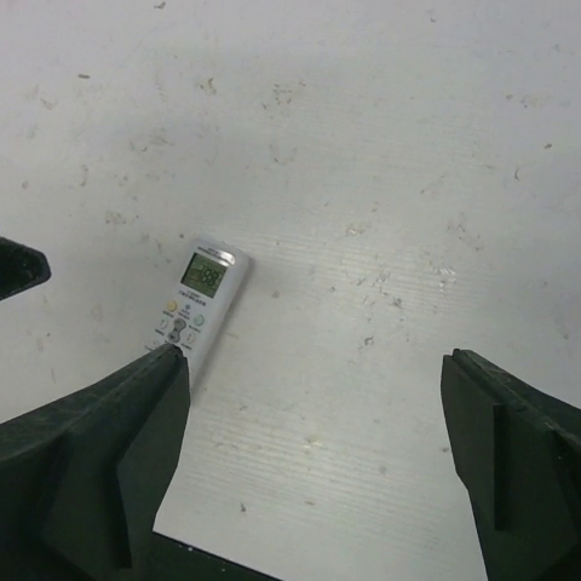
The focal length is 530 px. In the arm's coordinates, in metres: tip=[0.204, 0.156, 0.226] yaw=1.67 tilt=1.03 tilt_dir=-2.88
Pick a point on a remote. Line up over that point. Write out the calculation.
Remote: at (194, 314)
Going straight down, the gripper lands at: (399, 360)
Gap right in the picture ~ -0.146 m
Gap up in the picture ~ 0.033 m
Picture right, in the arm's axes = (cos(yaw), sin(yaw)) = (cos(1.67), sin(1.67)) = (-0.099, 0.995)
Picture up, in the arm's axes = (-sin(yaw), cos(yaw)) = (-0.995, -0.099)
Move = gap right * picture right + gap up * picture up = -0.146 * (-0.099, 0.995) + 0.033 * (-0.995, -0.099) = (-0.018, -0.149) m
Goal = tip + move = (0.204, 0.156) + (-0.018, -0.149) = (0.186, 0.007) m
Distance to move = sqrt((-0.018)**2 + (-0.149)**2) = 0.150 m
Already lined up (within 0.02 m)? 0.150 >= 0.02, so no
